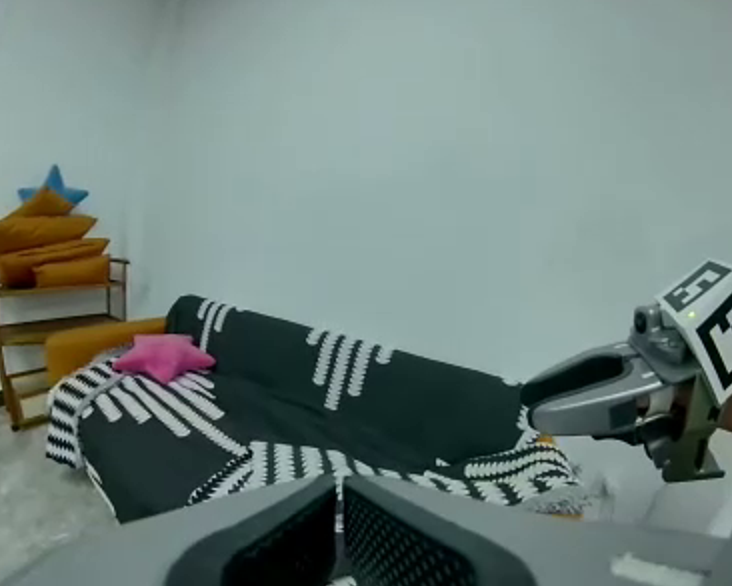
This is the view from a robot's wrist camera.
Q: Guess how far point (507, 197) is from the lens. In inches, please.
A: 33.5 inches
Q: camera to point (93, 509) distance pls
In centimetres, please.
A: 59.9 centimetres
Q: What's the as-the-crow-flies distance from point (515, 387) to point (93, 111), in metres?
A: 2.203 metres
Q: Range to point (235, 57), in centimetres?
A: 116.7 centimetres
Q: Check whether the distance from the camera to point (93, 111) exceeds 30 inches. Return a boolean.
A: true
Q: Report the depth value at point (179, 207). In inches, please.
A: 51.1 inches
